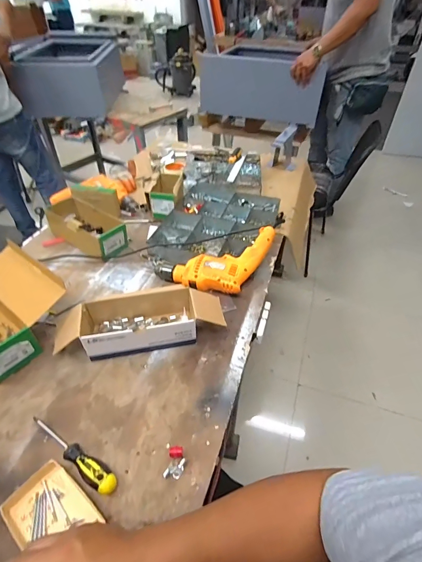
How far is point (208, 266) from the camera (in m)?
0.756
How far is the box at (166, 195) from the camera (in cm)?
105.4
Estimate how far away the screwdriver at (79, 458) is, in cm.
51.1
